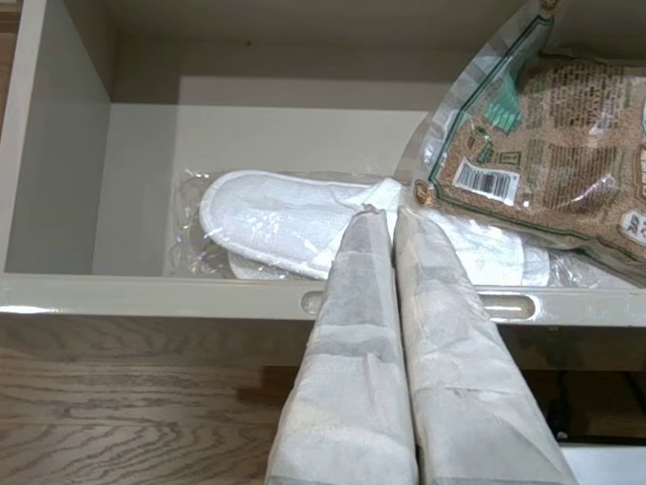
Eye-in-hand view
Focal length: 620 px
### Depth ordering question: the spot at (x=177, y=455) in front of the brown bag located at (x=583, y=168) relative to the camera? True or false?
False.

